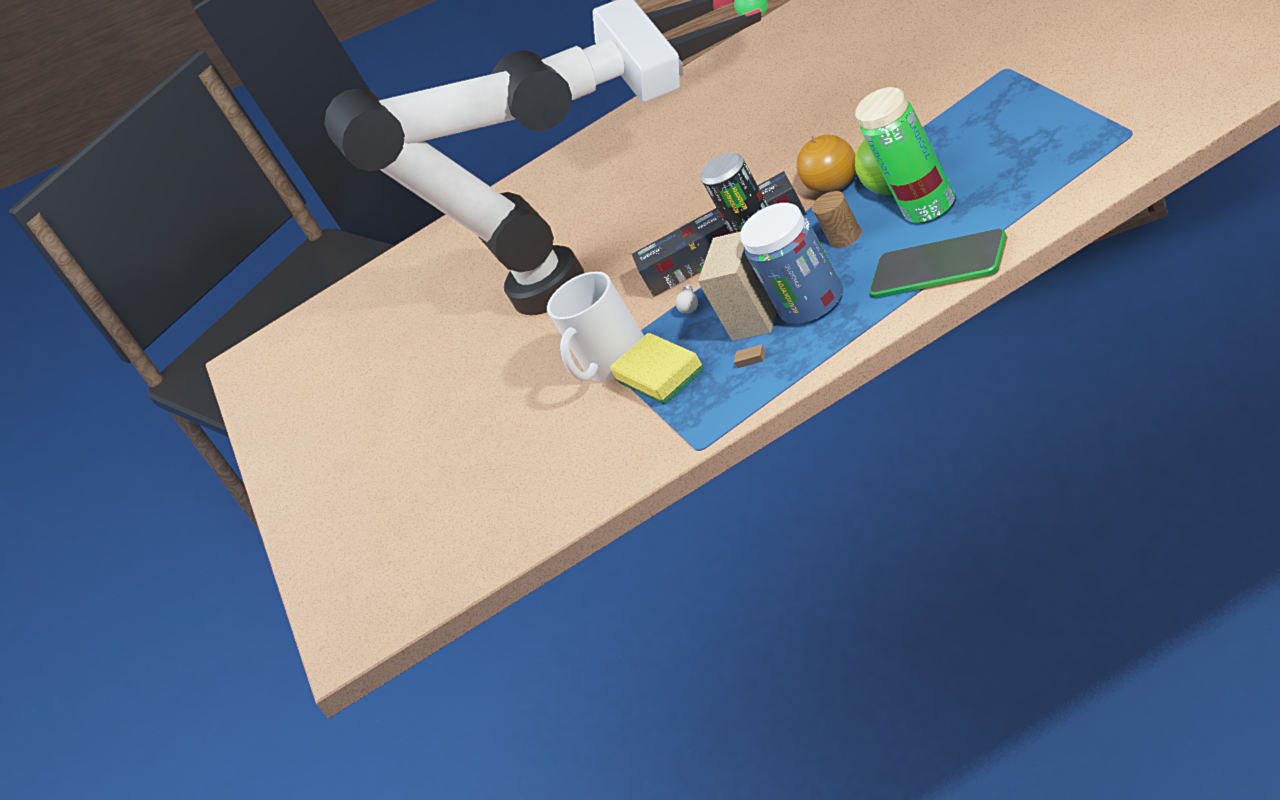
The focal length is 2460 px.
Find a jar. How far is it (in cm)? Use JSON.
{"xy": [905, 155], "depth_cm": 265.9}
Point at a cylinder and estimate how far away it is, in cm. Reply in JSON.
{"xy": [836, 219], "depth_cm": 273.4}
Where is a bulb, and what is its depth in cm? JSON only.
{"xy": [687, 300], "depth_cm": 278.4}
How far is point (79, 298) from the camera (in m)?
4.003
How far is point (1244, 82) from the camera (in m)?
2.642
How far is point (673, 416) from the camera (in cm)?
266.2
